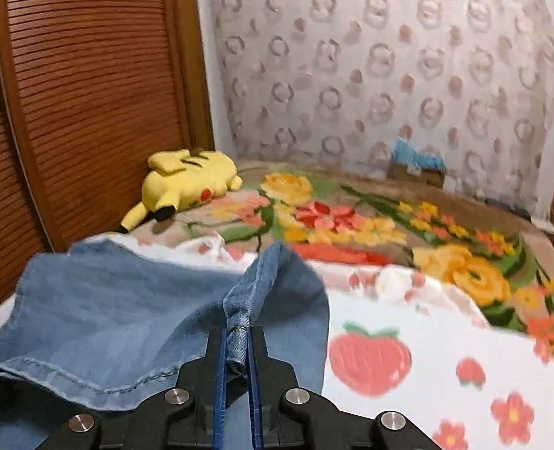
the spot at pixel (x=206, y=209) depth:
1.016 meters
Euclidean distance the spot at pixel (x=360, y=81) to the spot at pixel (x=371, y=109):
0.166 meters
the spot at pixel (x=360, y=81) depth value:
1.618 meters
the spot at pixel (x=145, y=223) distance from viewpoint:
0.961 meters
the spot at pixel (x=486, y=266) vs the spot at pixel (x=417, y=67) nearer:
the spot at pixel (x=486, y=266)
true distance the spot at pixel (x=486, y=266) to the spot at pixel (x=417, y=67):
1.172 meters
